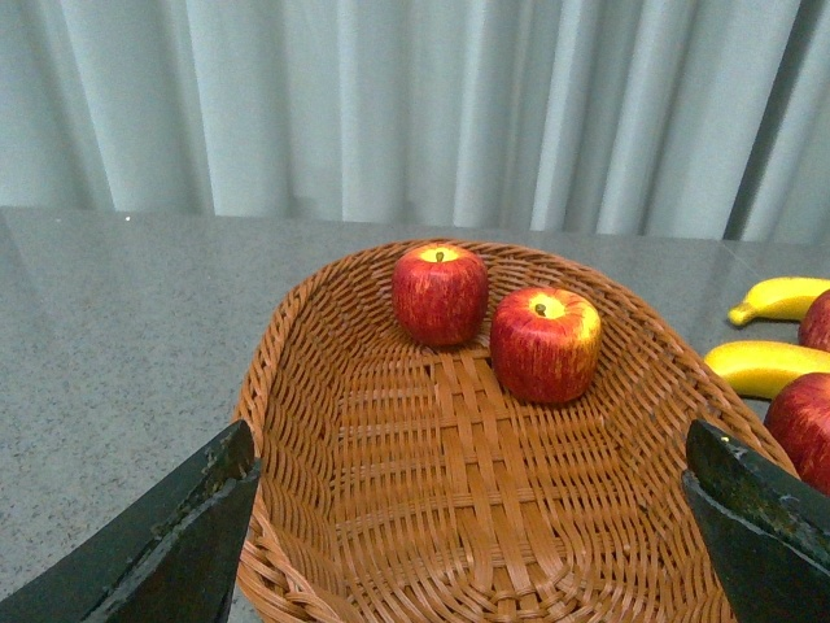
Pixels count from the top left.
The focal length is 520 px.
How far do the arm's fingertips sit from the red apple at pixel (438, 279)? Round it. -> I estimate 10 in.
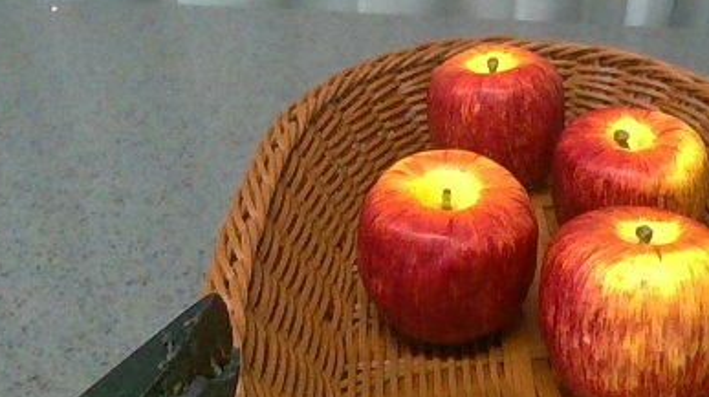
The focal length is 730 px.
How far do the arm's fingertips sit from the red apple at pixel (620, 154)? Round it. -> I estimate 8 in.
